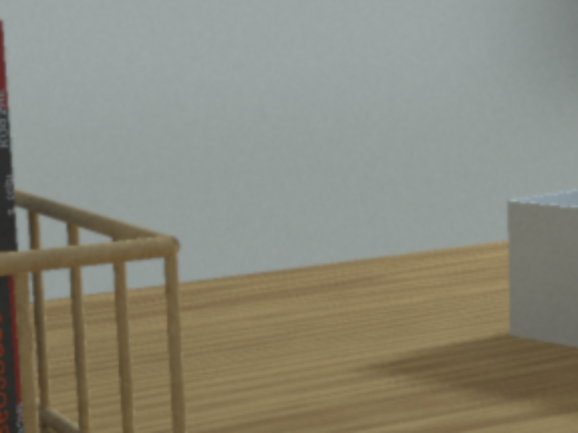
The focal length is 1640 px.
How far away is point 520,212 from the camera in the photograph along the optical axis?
776 millimetres

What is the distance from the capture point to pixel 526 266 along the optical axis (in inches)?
30.58

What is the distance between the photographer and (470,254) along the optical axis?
1040 millimetres

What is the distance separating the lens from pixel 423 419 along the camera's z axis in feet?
2.099

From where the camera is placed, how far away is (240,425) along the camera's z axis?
644 millimetres

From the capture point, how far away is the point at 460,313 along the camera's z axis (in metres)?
0.851

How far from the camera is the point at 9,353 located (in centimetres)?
58.3
